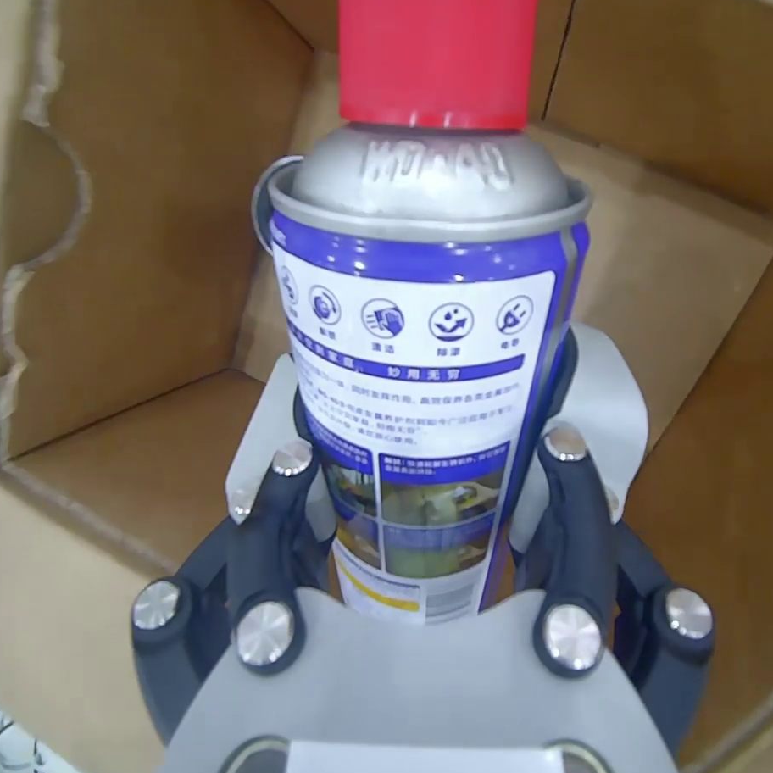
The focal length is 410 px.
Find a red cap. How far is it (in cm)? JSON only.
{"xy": [436, 3], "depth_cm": 5.2}
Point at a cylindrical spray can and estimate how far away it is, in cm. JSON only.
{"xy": [428, 249], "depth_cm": 5.7}
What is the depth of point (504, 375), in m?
0.070
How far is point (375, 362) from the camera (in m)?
0.067
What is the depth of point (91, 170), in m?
0.144
